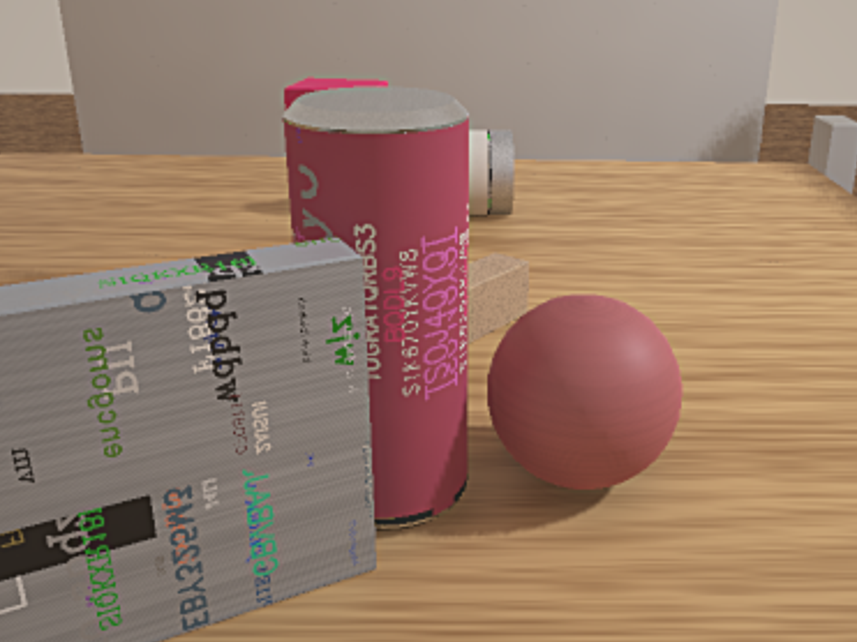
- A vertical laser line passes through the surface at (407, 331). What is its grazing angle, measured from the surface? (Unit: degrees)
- About 0°
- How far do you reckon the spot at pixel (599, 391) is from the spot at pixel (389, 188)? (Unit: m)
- About 0.09 m
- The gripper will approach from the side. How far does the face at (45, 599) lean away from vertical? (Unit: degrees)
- About 0°
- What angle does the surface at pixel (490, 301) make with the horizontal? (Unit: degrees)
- About 90°
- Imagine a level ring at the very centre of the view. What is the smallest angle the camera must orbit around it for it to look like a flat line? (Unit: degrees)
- About 24°
